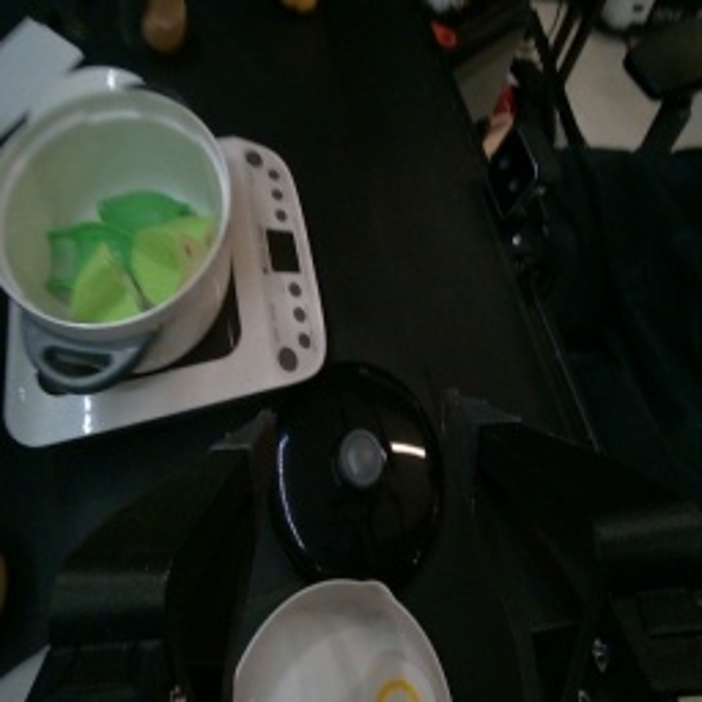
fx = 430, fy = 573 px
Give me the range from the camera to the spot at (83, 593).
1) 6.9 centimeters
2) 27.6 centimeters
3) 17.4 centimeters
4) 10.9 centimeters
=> 1
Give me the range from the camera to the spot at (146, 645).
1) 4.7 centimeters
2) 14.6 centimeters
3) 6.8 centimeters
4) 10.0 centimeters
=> 3
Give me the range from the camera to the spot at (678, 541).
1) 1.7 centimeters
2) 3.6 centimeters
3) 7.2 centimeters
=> 3
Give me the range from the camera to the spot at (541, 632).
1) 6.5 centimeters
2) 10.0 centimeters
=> 2
